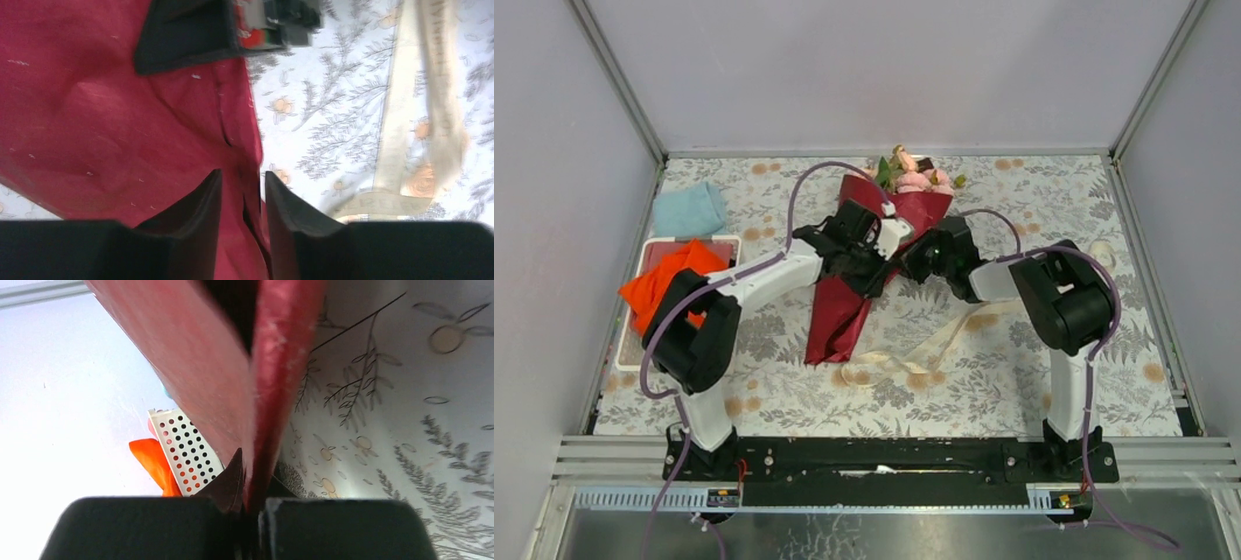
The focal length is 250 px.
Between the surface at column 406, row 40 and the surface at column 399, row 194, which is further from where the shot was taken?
surface at column 399, row 194
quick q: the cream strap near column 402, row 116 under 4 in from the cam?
no
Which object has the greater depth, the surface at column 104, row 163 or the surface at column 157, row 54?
surface at column 104, row 163
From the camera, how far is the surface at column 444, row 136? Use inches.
9.0
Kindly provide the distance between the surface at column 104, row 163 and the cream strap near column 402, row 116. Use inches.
9.8
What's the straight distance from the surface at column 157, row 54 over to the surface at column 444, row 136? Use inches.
9.9
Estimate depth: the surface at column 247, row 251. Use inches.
8.5
